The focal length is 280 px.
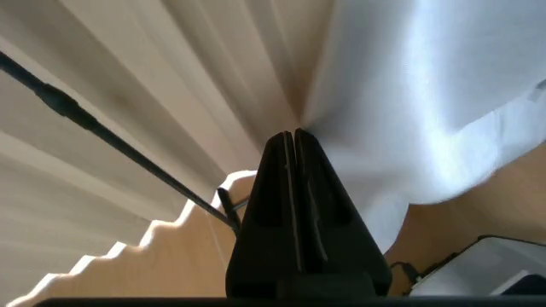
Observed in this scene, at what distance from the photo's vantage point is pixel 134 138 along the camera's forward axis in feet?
2.105

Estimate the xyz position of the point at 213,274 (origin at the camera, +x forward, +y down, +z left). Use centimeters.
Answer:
(92.0, 41.2, 19.0)

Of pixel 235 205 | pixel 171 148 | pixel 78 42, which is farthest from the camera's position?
pixel 235 205

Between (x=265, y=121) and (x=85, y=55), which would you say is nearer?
(x=85, y=55)

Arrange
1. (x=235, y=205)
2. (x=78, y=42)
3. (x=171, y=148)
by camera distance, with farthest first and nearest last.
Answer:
(x=235, y=205) > (x=171, y=148) > (x=78, y=42)

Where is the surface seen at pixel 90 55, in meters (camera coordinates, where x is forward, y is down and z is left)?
(0.483, -0.169, 0.317)

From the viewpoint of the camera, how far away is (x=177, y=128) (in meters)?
0.690

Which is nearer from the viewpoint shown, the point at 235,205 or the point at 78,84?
the point at 78,84

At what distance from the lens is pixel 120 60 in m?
0.509

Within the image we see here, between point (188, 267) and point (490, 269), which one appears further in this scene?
point (188, 267)

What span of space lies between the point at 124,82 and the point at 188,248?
2.042 ft

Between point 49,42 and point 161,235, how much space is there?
2.373ft

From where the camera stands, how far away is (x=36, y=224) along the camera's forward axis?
66.5cm

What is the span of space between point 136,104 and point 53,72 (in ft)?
0.514

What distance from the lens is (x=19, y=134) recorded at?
48.3 centimetres

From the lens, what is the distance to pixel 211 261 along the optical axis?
0.923 m

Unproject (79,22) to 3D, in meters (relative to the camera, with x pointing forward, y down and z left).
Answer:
(0.440, -0.205, 0.305)

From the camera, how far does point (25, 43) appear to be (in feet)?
1.370

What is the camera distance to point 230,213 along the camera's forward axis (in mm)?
968

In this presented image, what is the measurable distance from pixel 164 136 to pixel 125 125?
10.1cm

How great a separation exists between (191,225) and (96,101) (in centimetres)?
58.0

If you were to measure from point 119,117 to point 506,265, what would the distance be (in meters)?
0.886

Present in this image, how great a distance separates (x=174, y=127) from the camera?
2.246 feet
